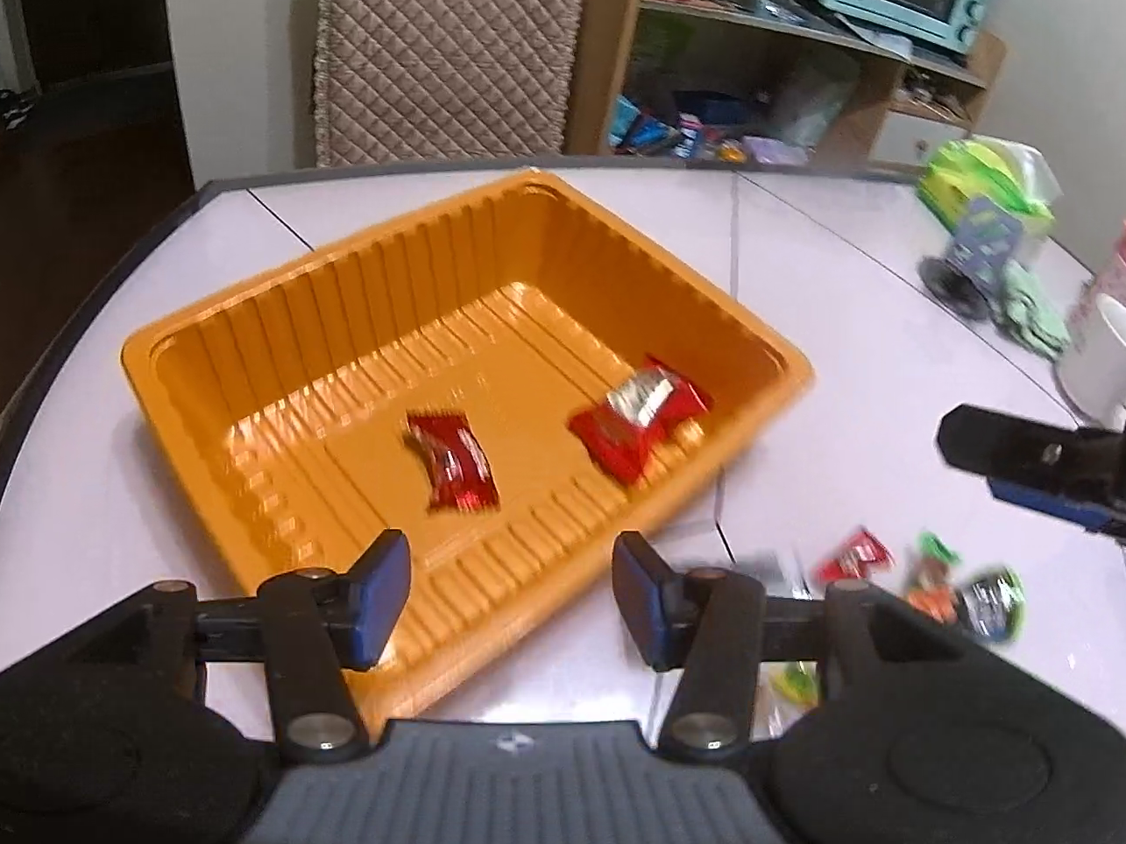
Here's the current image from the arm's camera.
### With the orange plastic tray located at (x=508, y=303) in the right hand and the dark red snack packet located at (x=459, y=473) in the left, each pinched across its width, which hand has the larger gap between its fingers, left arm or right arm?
right arm

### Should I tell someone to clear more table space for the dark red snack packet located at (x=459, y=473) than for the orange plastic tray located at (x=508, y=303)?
no

